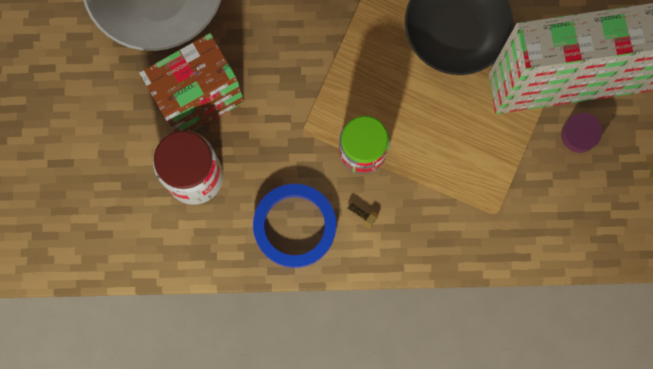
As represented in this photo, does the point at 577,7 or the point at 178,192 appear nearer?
the point at 178,192

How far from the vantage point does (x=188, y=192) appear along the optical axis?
1.65m

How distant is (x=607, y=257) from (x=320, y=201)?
0.37m

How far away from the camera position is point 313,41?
179.7 cm

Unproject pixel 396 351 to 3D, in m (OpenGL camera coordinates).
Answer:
(0.126, -0.299, -2.502)

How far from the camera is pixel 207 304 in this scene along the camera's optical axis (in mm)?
2513

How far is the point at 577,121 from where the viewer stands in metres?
1.76

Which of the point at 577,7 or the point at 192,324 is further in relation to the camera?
the point at 192,324

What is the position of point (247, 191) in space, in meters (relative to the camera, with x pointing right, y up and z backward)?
(-0.100, -0.008, -1.773)

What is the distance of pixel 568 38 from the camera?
151.6 centimetres

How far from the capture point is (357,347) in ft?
8.21

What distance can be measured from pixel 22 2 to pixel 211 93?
33.1 cm

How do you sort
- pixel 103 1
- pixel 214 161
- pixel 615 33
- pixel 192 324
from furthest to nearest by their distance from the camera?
pixel 192 324 > pixel 103 1 > pixel 214 161 > pixel 615 33

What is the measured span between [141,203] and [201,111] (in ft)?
0.51

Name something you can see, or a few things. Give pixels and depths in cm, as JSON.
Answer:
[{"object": "jar", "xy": [188, 167], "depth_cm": 162.7}]

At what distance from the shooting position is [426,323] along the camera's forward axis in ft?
8.23

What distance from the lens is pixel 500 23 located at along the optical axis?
1783mm

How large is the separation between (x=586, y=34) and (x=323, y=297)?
3.612 feet
